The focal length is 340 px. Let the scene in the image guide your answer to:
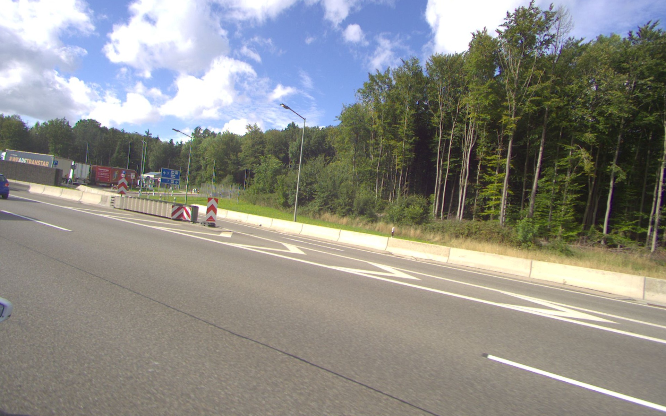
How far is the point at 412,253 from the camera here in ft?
58.0

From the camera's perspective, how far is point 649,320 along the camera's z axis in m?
8.18

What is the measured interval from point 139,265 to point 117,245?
8.87 feet

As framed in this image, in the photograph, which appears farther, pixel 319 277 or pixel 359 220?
pixel 359 220

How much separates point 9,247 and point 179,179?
4499cm

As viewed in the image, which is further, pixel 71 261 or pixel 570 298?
pixel 570 298

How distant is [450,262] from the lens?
643 inches

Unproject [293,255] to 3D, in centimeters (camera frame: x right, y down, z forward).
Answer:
(-142, 126, 1176)

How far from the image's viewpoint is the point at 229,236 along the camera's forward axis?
15513 millimetres

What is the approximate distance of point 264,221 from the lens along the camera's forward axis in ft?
87.7

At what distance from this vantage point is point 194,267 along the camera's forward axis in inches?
295

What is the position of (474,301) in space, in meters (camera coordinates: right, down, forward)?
(3.17, 1.83, 7.75)

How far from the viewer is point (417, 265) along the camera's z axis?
13963mm

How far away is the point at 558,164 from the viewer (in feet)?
158

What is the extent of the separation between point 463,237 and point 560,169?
1331 inches

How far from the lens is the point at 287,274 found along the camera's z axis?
8131 mm

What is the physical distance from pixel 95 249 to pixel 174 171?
44265 millimetres

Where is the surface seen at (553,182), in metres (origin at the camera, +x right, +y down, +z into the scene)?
(29.79, -4.52, 46.60)

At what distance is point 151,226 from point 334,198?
28529 millimetres

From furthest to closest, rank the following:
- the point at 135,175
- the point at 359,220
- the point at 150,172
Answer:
1. the point at 135,175
2. the point at 150,172
3. the point at 359,220

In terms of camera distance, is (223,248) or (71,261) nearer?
(71,261)

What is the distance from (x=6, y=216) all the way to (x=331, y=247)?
41.4 feet

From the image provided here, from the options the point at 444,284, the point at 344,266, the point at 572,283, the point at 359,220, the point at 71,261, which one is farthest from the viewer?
the point at 359,220
